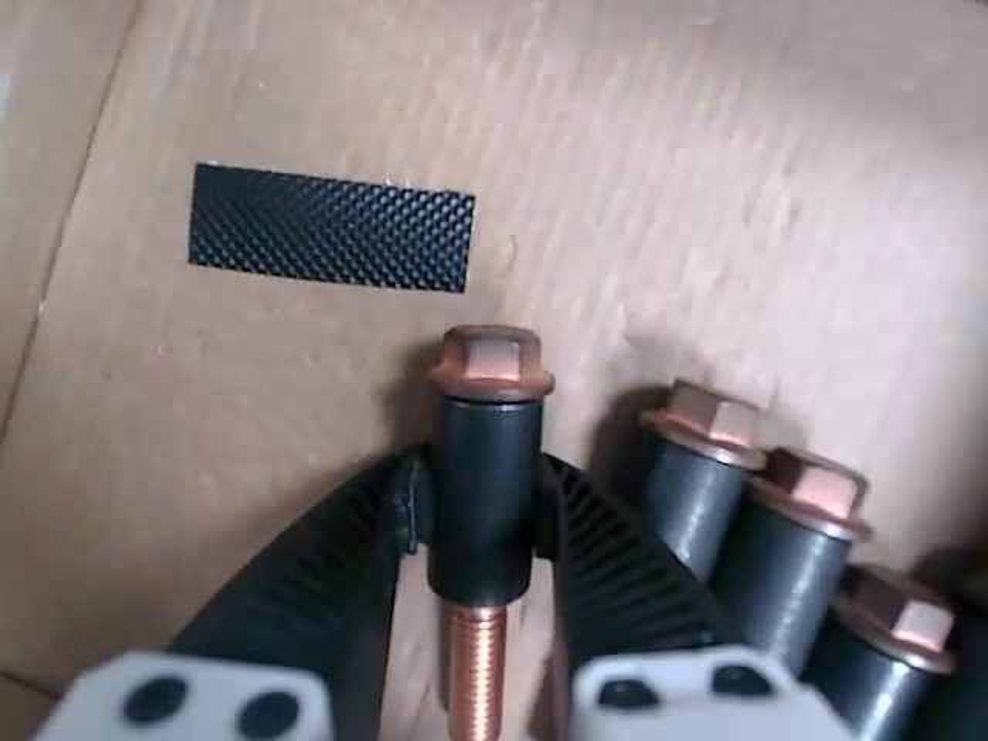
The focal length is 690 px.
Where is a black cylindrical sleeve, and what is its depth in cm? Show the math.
Location: (482, 517)
Edges: (480, 606), (489, 403)
Apparent size = sqrt((489 - 480)^2 + (606 - 403)^2) = 203 px
Physical size ≈ 3.6 cm
Distance = focal length * physical size / apparent size = 690 * 3.6 / 203 = 12.2 cm
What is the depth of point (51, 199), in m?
0.125
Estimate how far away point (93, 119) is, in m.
0.125
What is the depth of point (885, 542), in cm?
13.1
